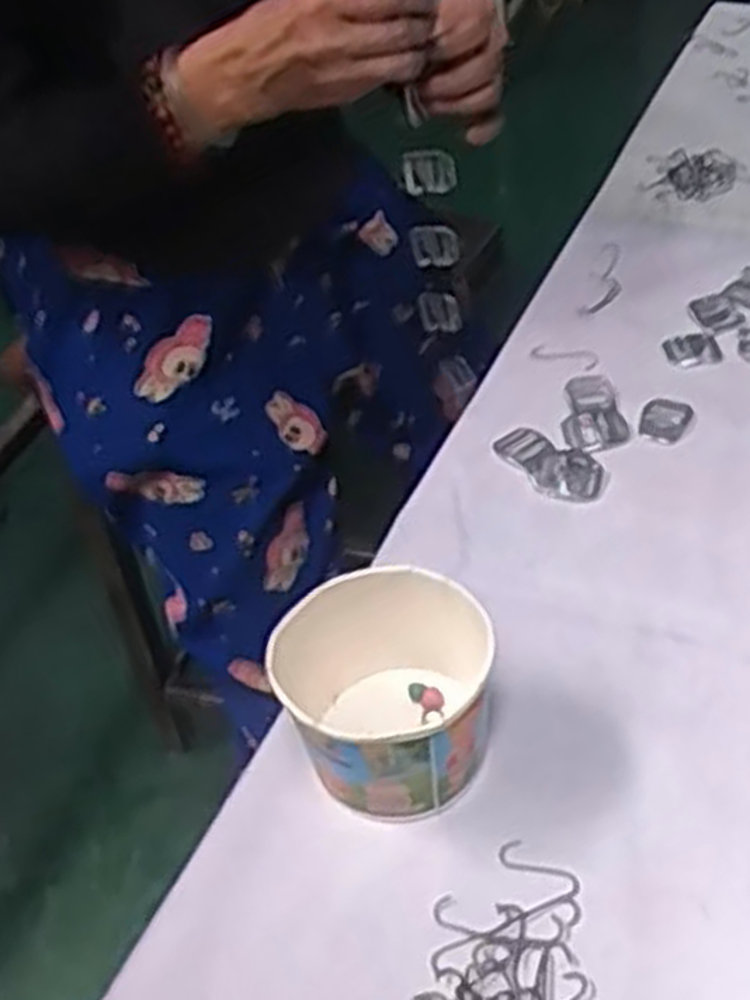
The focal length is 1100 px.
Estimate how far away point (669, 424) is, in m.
0.667
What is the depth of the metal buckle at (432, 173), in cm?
74.9
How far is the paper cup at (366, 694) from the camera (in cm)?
48.8
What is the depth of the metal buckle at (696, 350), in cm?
71.8
